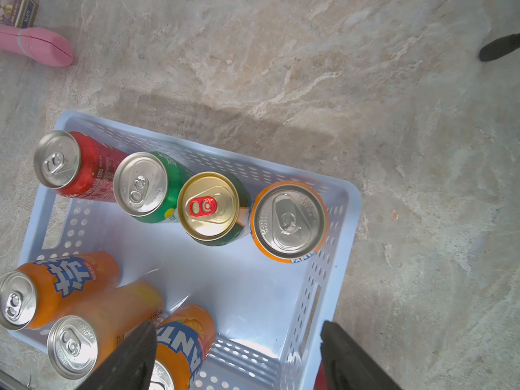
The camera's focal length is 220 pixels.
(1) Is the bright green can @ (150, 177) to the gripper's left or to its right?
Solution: left
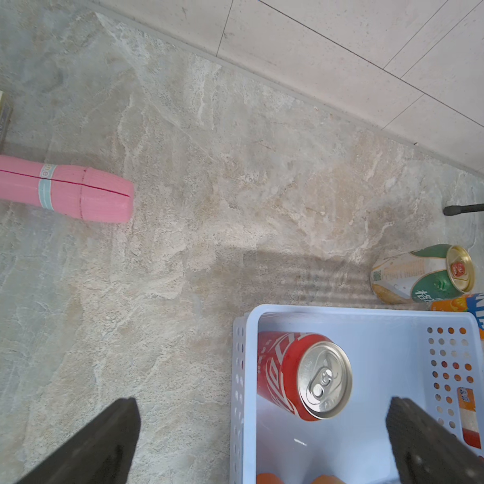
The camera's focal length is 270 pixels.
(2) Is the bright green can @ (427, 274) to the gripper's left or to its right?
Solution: right
